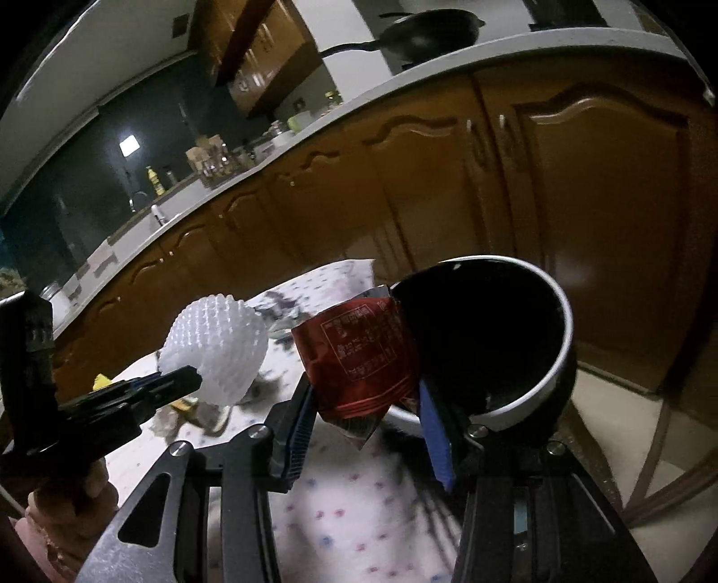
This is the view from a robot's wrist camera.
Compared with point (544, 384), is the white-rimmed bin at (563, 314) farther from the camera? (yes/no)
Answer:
Yes.
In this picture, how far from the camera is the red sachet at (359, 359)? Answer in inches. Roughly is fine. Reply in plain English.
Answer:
Measured from the camera, the red sachet at (359, 359) is 4 in away.
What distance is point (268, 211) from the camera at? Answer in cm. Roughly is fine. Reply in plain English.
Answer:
Point (268, 211) has a depth from the camera of 147 cm.
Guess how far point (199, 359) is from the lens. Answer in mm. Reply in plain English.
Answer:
The estimated depth of point (199, 359) from the camera is 155 mm.
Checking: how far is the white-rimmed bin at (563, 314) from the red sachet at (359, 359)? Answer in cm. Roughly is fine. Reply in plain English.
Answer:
The vector from the white-rimmed bin at (563, 314) to the red sachet at (359, 359) has a length of 18 cm.
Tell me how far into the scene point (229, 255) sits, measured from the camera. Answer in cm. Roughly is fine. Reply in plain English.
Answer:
The z-distance from the camera to point (229, 255) is 141 cm.
